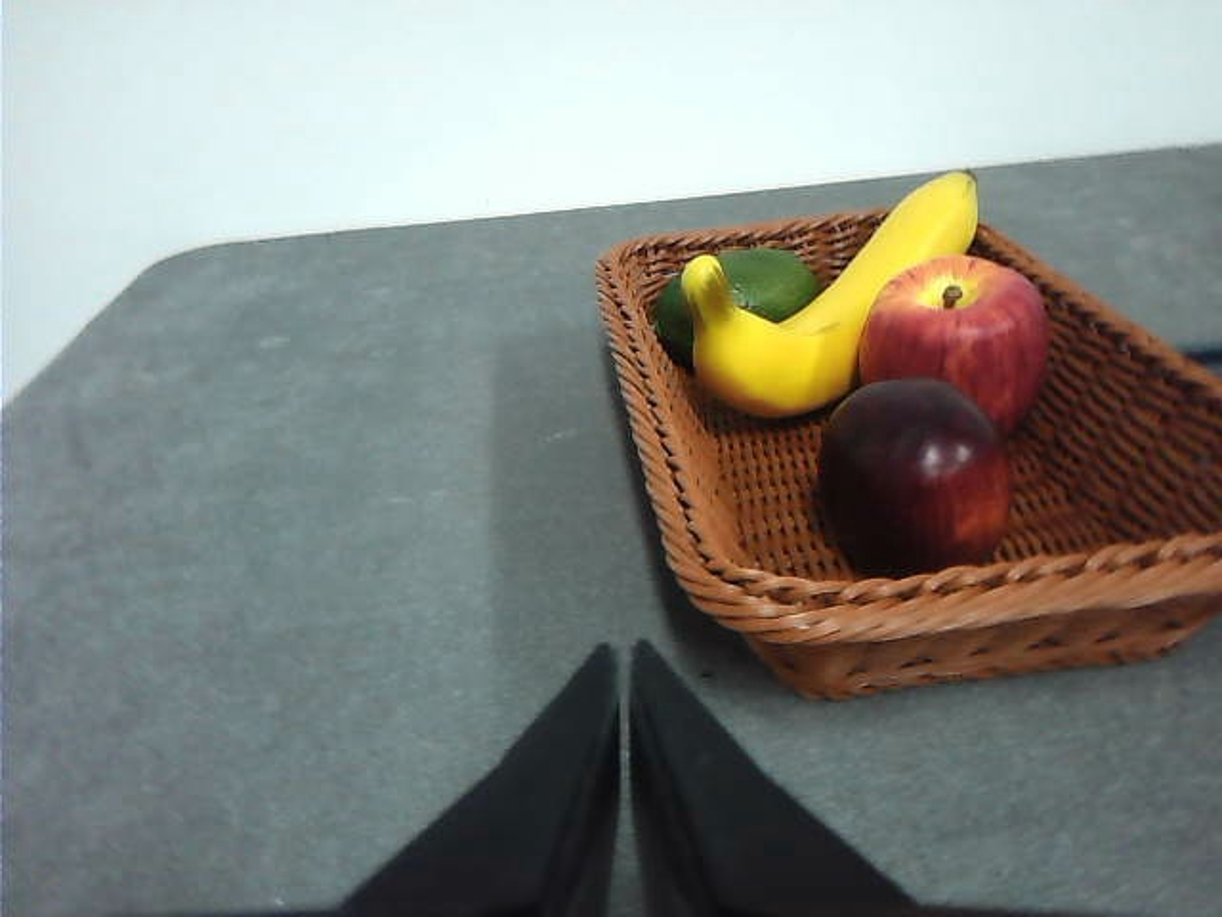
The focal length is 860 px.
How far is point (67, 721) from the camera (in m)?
0.28
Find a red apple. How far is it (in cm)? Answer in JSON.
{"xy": [955, 331], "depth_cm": 31.6}
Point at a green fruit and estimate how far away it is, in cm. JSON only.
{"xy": [749, 285], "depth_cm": 40.0}
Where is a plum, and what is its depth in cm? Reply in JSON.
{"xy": [915, 476], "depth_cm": 26.5}
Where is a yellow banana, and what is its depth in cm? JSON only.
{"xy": [821, 316], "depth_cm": 37.6}
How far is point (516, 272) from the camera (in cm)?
59.6
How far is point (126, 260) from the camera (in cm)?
67.4
